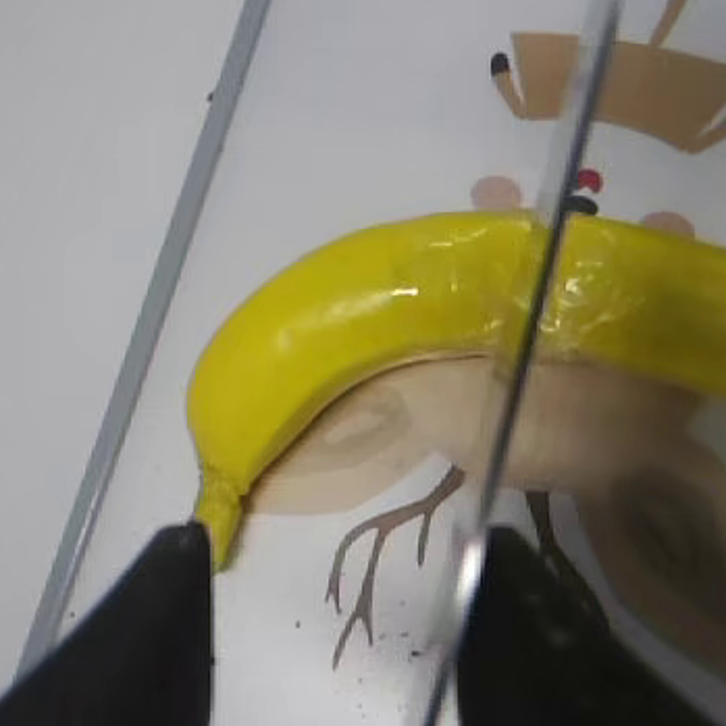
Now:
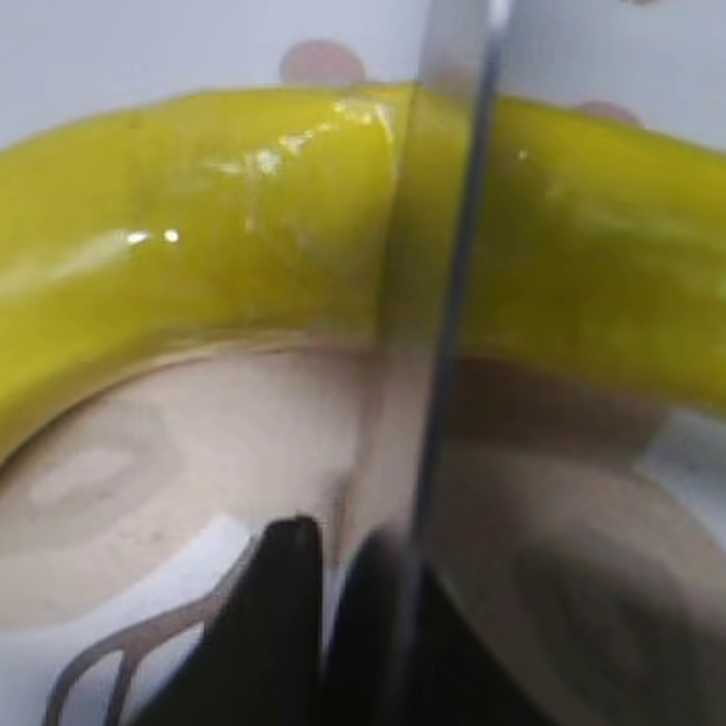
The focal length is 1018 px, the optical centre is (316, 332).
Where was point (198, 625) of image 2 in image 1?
[421, 515]
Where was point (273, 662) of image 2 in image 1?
on the gripper
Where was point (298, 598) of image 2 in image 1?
on the gripper
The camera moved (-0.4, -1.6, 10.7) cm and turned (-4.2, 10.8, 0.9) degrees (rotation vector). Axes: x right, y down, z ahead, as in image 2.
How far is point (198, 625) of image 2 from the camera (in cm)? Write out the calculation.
In image 1: (421, 515)
Lens distortion: small
Without the rotation = (421, 515) rotated by (4.2, -10.8, -0.9) degrees = (231, 438)
Disparity in y = 438 - 625 = -187 px
Pixels from centre = 438 - 332 = 106 px
Depth = (focal length * move down - pixels from centre * move ahead) / disparity = (1018 * (-1.6) - 106 * 10.7) / (-187) = (-1628.8 - 1134.2) / (-187) = -2763 / (-187) = 14.8 cm
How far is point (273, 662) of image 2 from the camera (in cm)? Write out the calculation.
In image 1: it moves with the camera, so can't triangulate
Depth: about 8.6 cm
